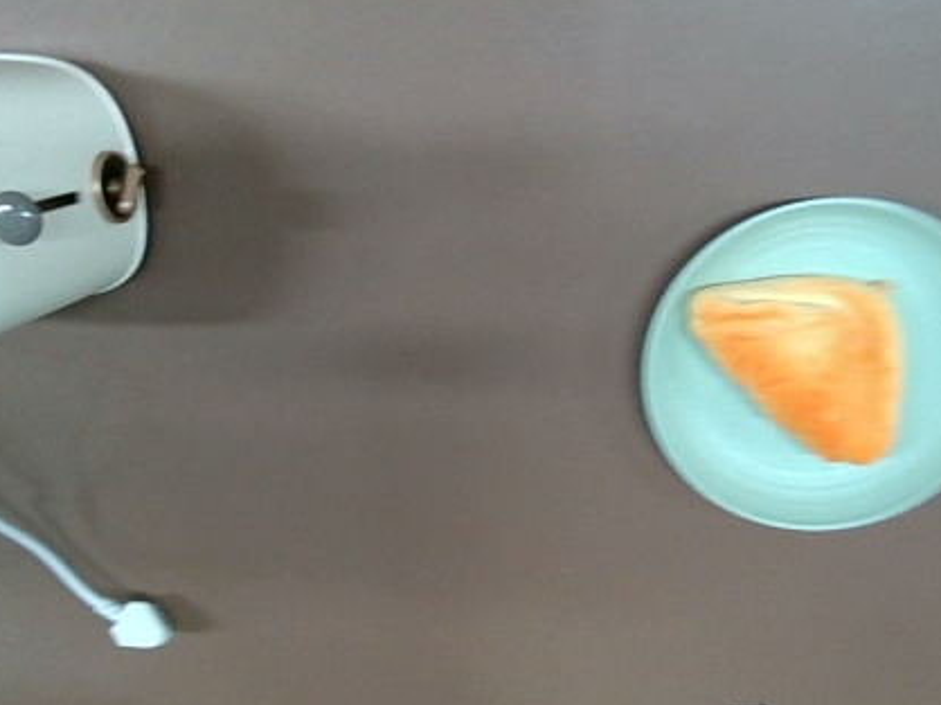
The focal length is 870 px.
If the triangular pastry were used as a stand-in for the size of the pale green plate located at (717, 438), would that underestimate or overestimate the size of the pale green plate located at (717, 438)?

underestimate

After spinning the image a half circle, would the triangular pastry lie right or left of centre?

left

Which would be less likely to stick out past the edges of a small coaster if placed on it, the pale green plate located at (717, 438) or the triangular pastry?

the triangular pastry

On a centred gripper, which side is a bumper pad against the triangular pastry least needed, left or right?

left

